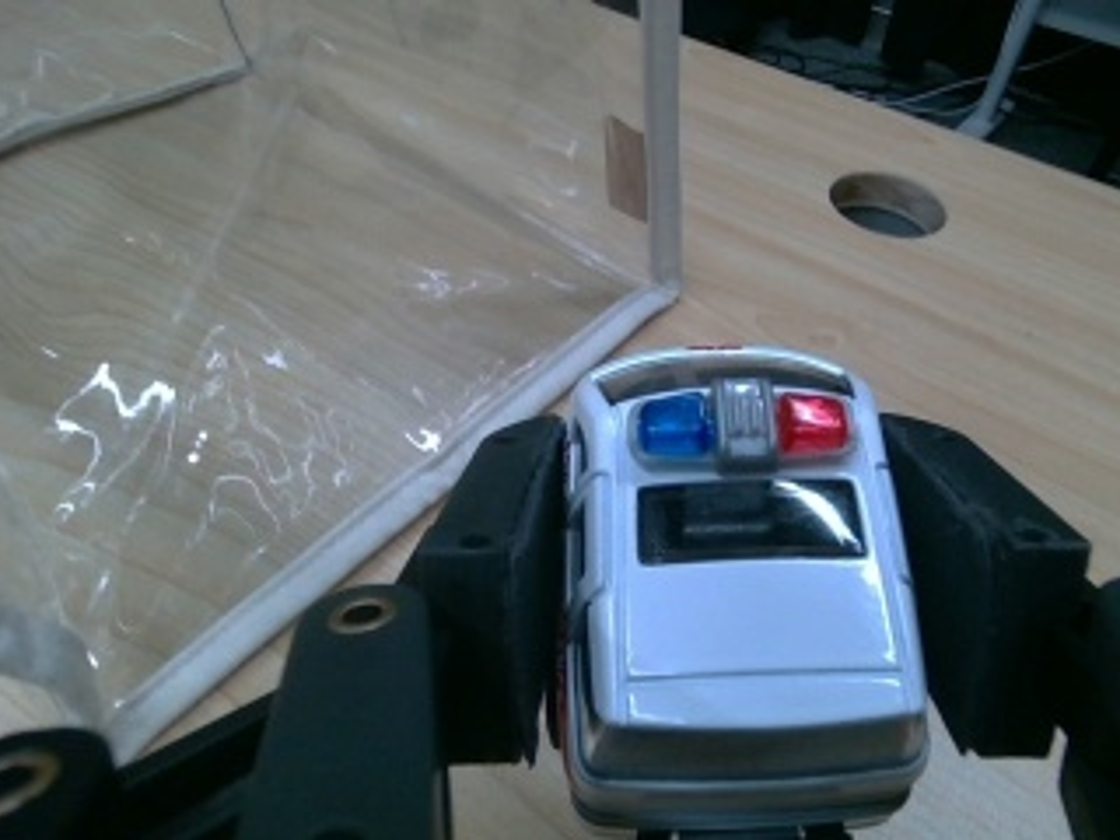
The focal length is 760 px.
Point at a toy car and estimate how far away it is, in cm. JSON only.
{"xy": [743, 705], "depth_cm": 6.9}
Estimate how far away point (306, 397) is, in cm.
22.0
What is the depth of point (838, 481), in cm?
8.4
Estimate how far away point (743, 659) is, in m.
0.072
